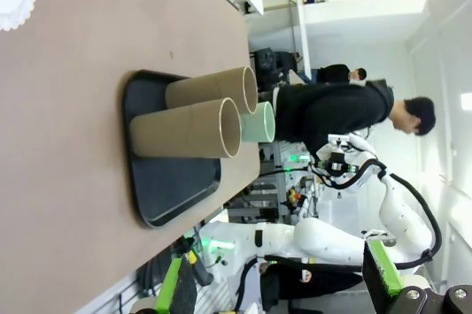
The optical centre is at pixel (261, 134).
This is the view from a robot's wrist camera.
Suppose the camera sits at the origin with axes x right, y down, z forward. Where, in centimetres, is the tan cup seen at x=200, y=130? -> (-8.1, -0.7, 42.6)
